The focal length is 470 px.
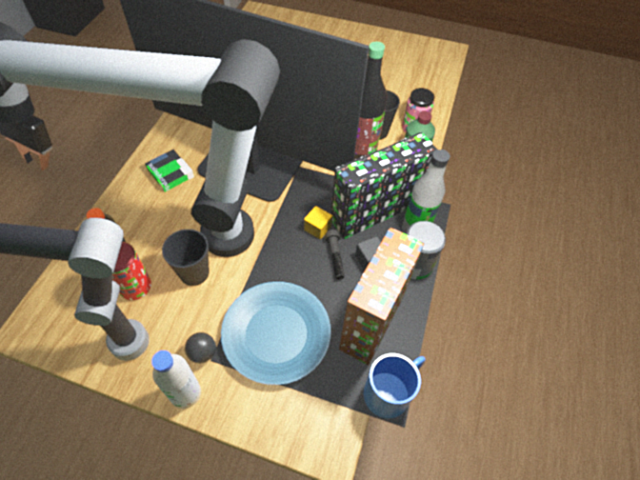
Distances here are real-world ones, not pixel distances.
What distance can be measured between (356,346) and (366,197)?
0.962ft

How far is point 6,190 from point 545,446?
2458 millimetres

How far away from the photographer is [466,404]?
1.696m

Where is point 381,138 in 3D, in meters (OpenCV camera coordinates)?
(0.154, -0.256, 1.206)

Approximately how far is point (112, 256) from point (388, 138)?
805mm

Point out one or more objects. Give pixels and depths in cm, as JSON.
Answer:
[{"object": "bolt", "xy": [335, 252], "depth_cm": 99.0}, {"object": "mug", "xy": [392, 385], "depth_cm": 86.1}, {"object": "box", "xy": [378, 295], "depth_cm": 73.5}]

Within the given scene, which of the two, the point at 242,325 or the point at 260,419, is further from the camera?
the point at 242,325

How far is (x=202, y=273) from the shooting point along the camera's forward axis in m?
0.930

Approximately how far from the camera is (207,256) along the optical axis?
2.974 feet

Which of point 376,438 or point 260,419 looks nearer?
point 260,419

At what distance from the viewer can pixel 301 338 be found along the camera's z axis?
90.3 cm

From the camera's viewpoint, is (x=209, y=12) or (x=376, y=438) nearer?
(x=209, y=12)

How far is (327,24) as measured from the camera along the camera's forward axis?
148.5cm

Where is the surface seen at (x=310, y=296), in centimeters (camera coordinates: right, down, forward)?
(-2.1, 11.2, 93.7)

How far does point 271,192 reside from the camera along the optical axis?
1.091 meters

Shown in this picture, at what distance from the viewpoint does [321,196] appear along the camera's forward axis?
3.615ft

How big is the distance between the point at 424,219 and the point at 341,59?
14.30 inches

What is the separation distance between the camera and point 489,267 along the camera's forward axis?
2.014m
